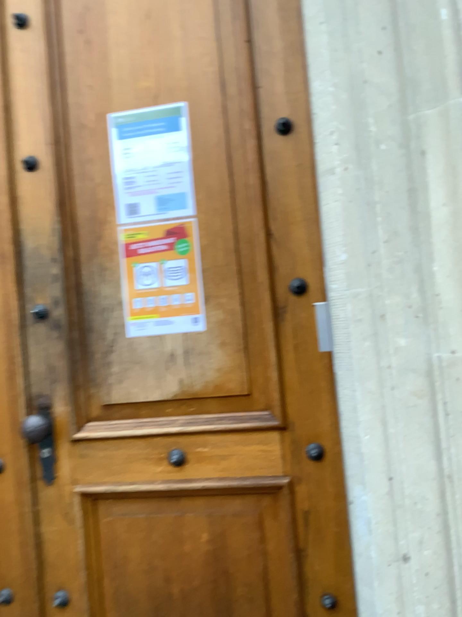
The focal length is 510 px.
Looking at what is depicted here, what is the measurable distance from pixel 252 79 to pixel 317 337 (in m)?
0.72

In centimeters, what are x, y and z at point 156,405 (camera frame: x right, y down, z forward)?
(-20, 27, 135)

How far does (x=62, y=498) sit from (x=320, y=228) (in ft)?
3.31

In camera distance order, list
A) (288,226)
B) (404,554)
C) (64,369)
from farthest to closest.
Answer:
(64,369)
(288,226)
(404,554)

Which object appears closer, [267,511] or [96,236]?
[267,511]

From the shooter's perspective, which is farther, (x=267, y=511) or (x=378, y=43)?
(x=267, y=511)

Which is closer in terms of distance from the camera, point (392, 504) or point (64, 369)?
point (392, 504)

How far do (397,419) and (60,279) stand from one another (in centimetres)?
96

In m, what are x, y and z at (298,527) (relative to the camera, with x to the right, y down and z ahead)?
(0.17, 0.56, 1.26)

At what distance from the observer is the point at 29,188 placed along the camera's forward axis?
1.41m

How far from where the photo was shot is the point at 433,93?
2.69 ft

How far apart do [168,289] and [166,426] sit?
0.36 m

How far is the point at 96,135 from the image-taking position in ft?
4.61

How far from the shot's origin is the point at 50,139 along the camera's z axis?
1.42 meters

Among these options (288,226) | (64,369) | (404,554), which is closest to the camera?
(404,554)

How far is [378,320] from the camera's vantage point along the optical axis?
2.85ft

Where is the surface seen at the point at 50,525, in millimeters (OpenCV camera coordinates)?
(-486, 604, 1376)

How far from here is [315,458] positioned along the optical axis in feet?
4.09

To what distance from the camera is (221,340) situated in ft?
4.32

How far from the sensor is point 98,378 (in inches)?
54.2

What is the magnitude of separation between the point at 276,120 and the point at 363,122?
452 millimetres

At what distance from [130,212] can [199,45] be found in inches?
18.8

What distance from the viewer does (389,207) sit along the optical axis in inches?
33.8
